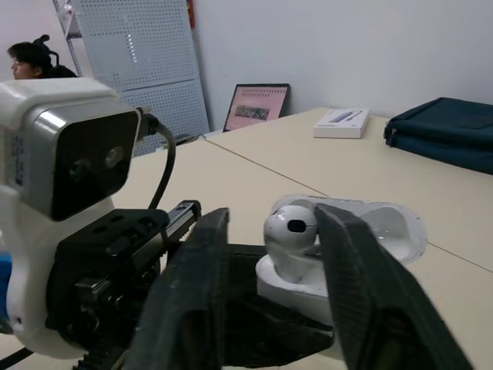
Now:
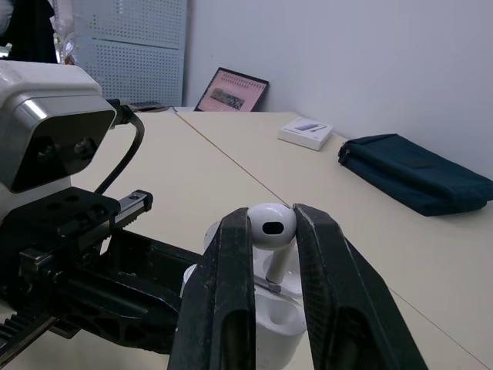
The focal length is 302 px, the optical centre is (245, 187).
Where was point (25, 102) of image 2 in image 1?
moved
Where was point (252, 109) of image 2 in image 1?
[279, 116]
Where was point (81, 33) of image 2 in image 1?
hidden
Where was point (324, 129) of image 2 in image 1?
[360, 114]
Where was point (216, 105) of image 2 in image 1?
[242, 122]
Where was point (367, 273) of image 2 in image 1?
on the gripper
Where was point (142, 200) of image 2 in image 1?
moved
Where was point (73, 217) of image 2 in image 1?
moved
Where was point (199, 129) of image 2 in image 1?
[232, 148]
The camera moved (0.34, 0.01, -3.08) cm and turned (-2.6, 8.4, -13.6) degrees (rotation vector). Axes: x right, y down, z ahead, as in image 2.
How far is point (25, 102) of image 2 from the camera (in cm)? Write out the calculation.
In image 1: it moved, so can't triangulate
Depth ~ 10.0 cm
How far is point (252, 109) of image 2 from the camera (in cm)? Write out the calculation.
In image 1: (279, 116)
Lens distortion: small
Corrected for the turn = (279, 116) rotated by (2.6, -8.4, 13.6) degrees = (252, 107)
Shift in y = 107 - 109 = -2 px, too small to triangulate
Depth ~ 99.9 cm
